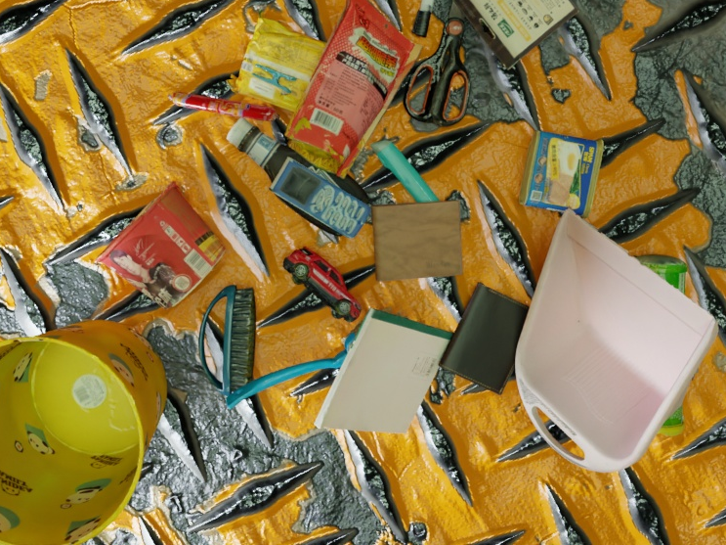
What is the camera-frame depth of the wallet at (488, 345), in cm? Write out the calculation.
Edge pixels: (508, 297), (469, 380)
Physical size across the line of sight ≈ 11.9 cm
Size in the image = sqrt((508 - 469)^2 + (380 - 297)^2) = 92 px
Focal length ≈ 900 px
Distance from the camera = focal length * physical size / size in the image = 900 * 11.9 / 92 = 116.4 cm
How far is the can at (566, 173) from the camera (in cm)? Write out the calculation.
Edge pixels: (567, 135), (555, 211)
Physical size across the line of sight ≈ 9.8 cm
Size in the image = sqrt((567 - 555)^2 + (211 - 135)^2) = 77 px
Distance from the camera = focal length * physical size / size in the image = 900 * 9.8 / 77 = 114.5 cm
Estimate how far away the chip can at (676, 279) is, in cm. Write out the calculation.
Edge pixels: (656, 255), (680, 434)
Physical size across the line of sight ≈ 22.8 cm
Size in the image = sqrt((680 - 656)^2 + (434 - 255)^2) = 181 px
Distance from the camera = focal length * physical size / size in the image = 900 * 22.8 / 181 = 113.4 cm
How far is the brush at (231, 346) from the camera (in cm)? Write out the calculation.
Edge pixels: (229, 285), (229, 395)
Physical size across the line of sight ≈ 14.1 cm
Size in the image = 395 - 285 = 110 px
Distance from the camera = focal length * physical size / size in the image = 900 * 14.1 / 110 = 115.4 cm
